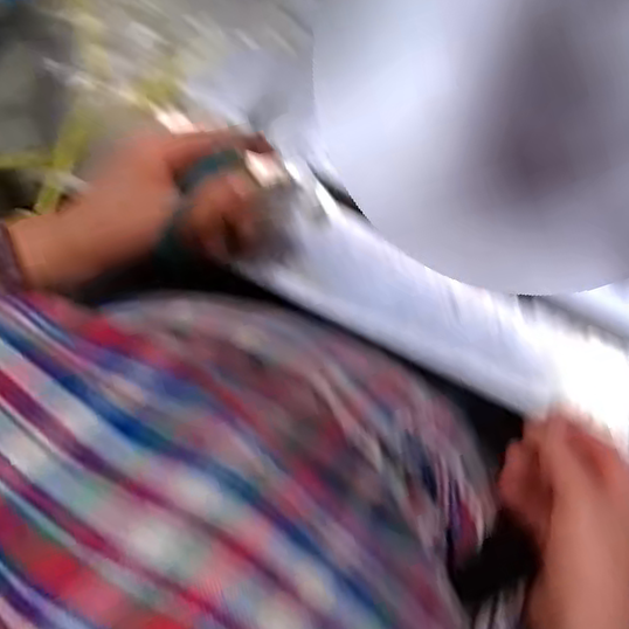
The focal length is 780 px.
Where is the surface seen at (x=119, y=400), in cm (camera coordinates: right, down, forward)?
(-5.5, 2.5, 25.2)

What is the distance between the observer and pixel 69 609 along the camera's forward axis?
0.660ft

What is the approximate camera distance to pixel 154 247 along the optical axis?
1.623 ft

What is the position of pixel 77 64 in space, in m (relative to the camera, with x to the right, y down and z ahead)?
(-0.163, -0.181, 0.607)

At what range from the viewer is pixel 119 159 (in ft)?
1.728

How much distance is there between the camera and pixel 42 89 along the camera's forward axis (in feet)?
1.991

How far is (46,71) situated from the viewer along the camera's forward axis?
24.00 inches

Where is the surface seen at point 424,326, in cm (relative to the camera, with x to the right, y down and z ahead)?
(7.4, 0.7, 50.9)

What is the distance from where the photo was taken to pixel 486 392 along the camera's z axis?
48.8cm

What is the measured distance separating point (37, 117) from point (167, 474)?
44.1 cm

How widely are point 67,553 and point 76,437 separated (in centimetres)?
3.6

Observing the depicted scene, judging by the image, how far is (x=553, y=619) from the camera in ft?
1.181

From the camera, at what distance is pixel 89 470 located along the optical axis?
0.231m

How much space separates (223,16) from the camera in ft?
1.954

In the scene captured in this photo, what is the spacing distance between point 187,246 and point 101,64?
18.9 cm

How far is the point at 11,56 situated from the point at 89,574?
503 mm

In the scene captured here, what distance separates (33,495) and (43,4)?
0.499m
